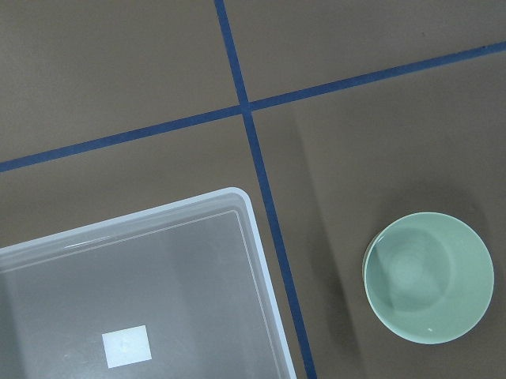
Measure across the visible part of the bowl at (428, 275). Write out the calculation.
True size ≈ 12.3 cm
Edges: (400, 219), (459, 337)
Apparent size = √((459 − 400)² + (337 − 219)²) = 132 px
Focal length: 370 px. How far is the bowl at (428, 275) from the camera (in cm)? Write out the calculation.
Depth = focal length × true size / apparent size = 370 × 12.3 / 132 = 34.5 cm
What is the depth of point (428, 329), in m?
0.362
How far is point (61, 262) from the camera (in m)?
0.372
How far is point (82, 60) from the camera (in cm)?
38.5
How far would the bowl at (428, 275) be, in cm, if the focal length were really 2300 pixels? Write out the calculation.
Depth = focal length × true size / apparent size = 2300 × 12.3 / 132 = 214.3 cm
